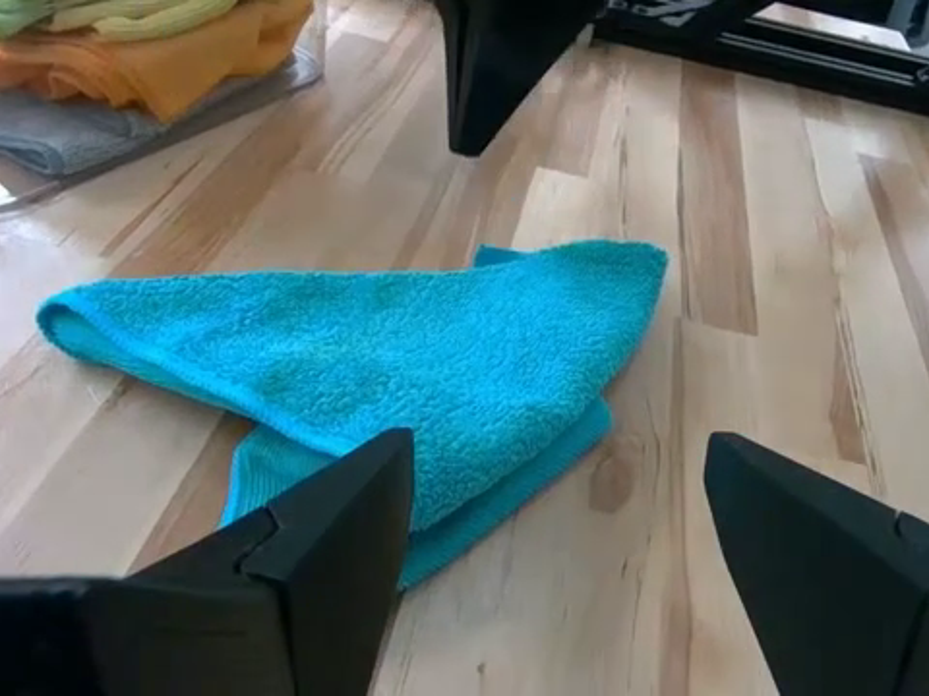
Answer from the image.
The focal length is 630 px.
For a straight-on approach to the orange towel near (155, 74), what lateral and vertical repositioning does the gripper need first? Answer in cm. Left: 19.6 cm, then up: 8.2 cm
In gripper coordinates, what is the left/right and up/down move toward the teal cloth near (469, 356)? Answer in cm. Left: 2.8 cm, then down: 2.9 cm
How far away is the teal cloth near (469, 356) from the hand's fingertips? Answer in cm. 13.8 cm
